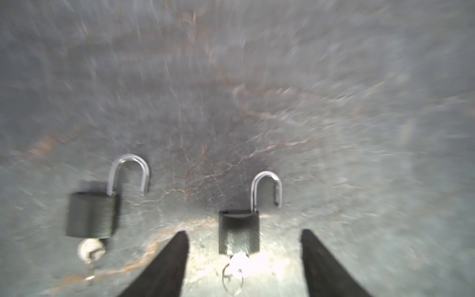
Compute the up-down displacement of the shackle at (129, 157) from the gripper's pointing axis in the end effector's frame. [cm]
Up 2.1 cm
Determine if the end effector, advanced 10 cm along its pointing direction, would still be short of the shackle at (129, 157). Write 1 for yes and 0 for no.
0
How should I move, left or right, to get my gripper in line with the shackle at (129, 157)?
Left
